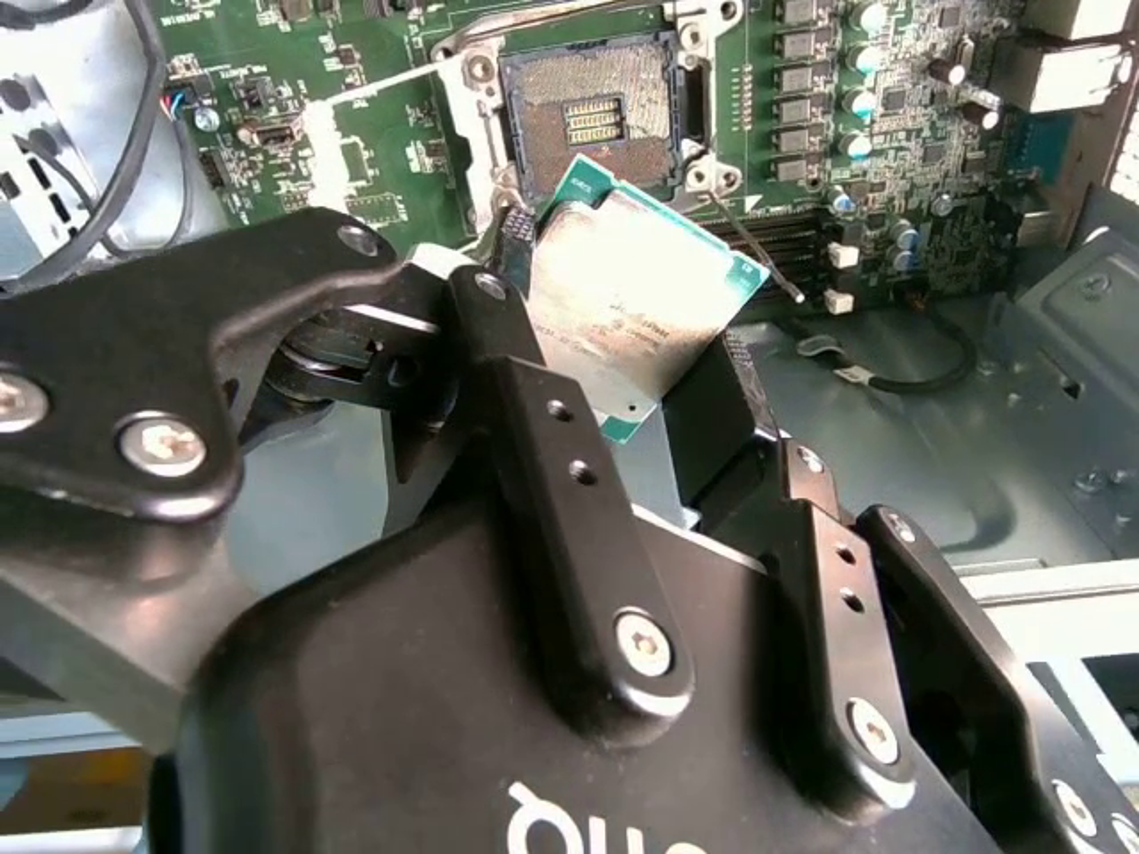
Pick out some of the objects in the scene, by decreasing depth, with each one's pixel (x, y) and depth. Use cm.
black cable: [824, 351], 28.7 cm
green motherboard: [864, 125], 25.4 cm
black cable: [184, 139], 23.5 cm
black cable: [66, 260], 20.5 cm

